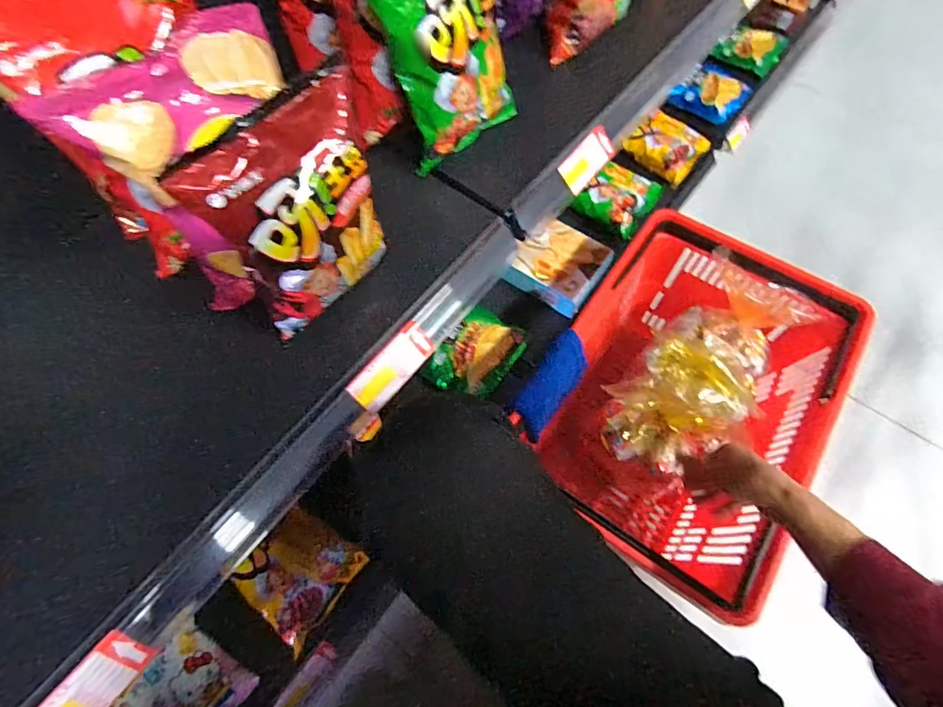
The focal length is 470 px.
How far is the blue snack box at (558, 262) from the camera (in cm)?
83.6
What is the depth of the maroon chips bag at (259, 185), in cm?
38.1
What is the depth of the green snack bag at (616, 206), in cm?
90.2
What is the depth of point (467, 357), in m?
0.757
